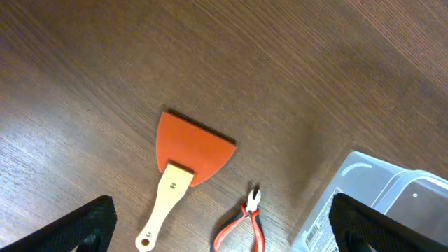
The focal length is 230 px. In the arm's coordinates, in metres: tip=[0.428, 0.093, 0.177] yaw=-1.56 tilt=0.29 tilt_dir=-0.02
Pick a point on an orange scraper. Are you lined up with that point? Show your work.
Orange scraper: at (194, 152)
Spot straight below the gripper: (222, 128)
Offset right in the image: about -0.033 m
Offset up in the image: about -0.029 m
Image right, in the arm's axes = (cos(yaw), sin(yaw)) = (cos(-1.56), sin(-1.56)) = (0.011, -1.000)
Image up, in the arm's axes = (-sin(yaw), cos(yaw)) = (1.000, 0.011)
Move = offset right * image right + offset up * image up = -0.033 * (0.011, -1.000) + (-0.029) * (1.000, 0.011) = (-0.029, 0.033) m
Target = tip + move = (0.428, 0.093) + (-0.029, 0.033) = (0.399, 0.126) m
Length of the move = sqrt((-0.029)^2 + 0.033^2) = 0.044 m
Lined up (within 0.02 m)? 0.044 >= 0.02, so no
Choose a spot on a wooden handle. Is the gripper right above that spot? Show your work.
Wooden handle: at (176, 178)
Spot straight below the gripper: (222, 128)
Offset right in the image: about -0.056 m
Offset up in the image: about -0.059 m
Image right, in the arm's axes = (cos(yaw), sin(yaw)) = (cos(-1.56), sin(-1.56)) = (0.011, -1.000)
Image up, in the arm's axes = (-sin(yaw), cos(yaw)) = (1.000, 0.011)
Move = offset right * image right + offset up * image up = -0.056 * (0.011, -1.000) + (-0.059) * (1.000, 0.011) = (-0.060, 0.055) m
Target = tip + move = (0.428, 0.093) + (-0.060, 0.055) = (0.368, 0.148) m
Length of the move = sqrt((-0.060)^2 + 0.055^2) = 0.081 m
Lined up (within 0.02 m)? 0.081 >= 0.02, so no
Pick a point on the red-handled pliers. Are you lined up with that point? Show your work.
Red-handled pliers: at (249, 212)
Spot straight below the gripper: (222, 128)
Offset right in the image: about 0.035 m
Offset up in the image: about -0.109 m
Image right, in the arm's axes = (cos(yaw), sin(yaw)) = (cos(-1.56), sin(-1.56)) = (0.011, -1.000)
Image up, in the arm's axes = (-sin(yaw), cos(yaw)) = (1.000, 0.011)
Move = offset right * image right + offset up * image up = 0.035 * (0.011, -1.000) + (-0.109) * (1.000, 0.011) = (-0.109, -0.036) m
Target = tip + move = (0.428, 0.093) + (-0.109, -0.036) = (0.319, 0.057) m
Length of the move = sqrt((-0.109)^2 + (-0.036)^2) = 0.115 m
Lined up (within 0.02 m)? 0.115 >= 0.02, so no
